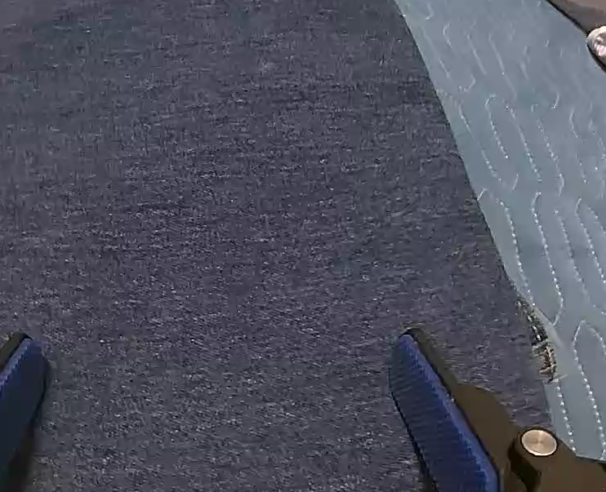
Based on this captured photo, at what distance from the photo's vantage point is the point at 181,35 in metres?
0.163

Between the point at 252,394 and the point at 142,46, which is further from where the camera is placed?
the point at 142,46

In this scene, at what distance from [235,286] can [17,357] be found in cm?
5.6

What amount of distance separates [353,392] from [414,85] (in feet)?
0.359

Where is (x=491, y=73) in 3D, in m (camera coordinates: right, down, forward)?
(0.113, -0.097, 0.269)

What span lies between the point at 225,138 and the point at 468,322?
0.088 m

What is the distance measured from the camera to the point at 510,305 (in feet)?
0.448

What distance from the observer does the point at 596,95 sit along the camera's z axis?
294 mm

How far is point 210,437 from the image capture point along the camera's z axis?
0.340 feet

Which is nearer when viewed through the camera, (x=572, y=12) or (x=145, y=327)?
(x=145, y=327)

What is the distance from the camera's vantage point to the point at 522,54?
0.294m

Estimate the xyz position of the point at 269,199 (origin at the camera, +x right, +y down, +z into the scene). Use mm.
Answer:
(-9, -13, 140)

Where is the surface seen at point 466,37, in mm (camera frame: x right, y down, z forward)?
(107, -127, 286)

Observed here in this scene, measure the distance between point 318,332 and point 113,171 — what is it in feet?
0.243

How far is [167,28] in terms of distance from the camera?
0.536 ft

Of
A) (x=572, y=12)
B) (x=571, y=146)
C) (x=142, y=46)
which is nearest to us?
(x=142, y=46)

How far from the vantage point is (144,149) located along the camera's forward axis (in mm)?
143

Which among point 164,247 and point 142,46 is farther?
point 142,46

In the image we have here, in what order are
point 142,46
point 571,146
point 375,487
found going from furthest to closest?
point 571,146 → point 142,46 → point 375,487

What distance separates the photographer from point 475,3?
0.319 meters

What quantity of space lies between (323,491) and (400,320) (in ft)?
0.157

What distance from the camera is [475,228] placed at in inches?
5.85
